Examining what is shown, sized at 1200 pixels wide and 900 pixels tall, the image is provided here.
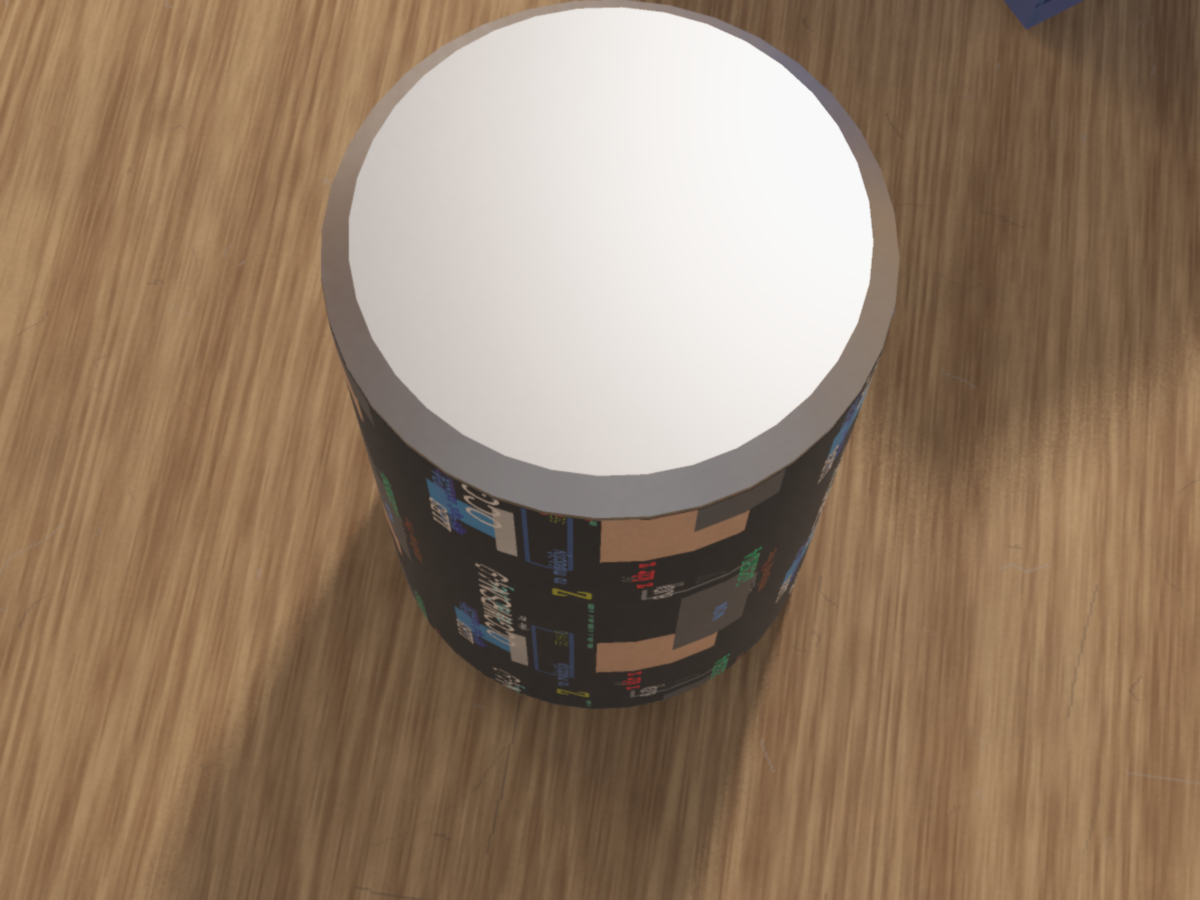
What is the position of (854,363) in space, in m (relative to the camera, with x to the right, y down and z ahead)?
(0.031, -0.011, 0.230)

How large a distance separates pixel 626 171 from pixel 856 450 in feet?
0.390

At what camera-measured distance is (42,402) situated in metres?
0.344

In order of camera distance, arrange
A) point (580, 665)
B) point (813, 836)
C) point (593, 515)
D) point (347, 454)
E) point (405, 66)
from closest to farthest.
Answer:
1. point (593, 515)
2. point (580, 665)
3. point (813, 836)
4. point (347, 454)
5. point (405, 66)

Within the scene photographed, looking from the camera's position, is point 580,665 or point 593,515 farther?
point 580,665

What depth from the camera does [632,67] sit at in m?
0.243

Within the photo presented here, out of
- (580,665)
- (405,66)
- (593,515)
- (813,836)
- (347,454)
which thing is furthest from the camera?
(405,66)

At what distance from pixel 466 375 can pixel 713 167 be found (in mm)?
42

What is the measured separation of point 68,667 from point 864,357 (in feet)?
0.542

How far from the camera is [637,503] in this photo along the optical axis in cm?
22.4

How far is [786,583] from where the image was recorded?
303 millimetres

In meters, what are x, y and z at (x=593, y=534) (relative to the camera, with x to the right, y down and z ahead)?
(-0.001, 0.010, 0.230)

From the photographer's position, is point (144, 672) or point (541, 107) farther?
point (144, 672)

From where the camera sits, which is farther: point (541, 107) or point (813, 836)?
point (813, 836)

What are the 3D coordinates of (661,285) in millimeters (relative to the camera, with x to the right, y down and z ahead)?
(8, -20, 232)

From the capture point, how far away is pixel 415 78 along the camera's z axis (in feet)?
0.798

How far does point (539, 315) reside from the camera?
0.754ft

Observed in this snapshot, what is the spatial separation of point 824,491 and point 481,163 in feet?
0.229

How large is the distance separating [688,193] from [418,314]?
0.038 meters

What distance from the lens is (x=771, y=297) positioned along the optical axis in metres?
0.231

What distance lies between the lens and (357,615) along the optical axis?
1.082ft

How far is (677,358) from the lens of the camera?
22.8 cm

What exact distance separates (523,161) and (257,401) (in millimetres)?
122
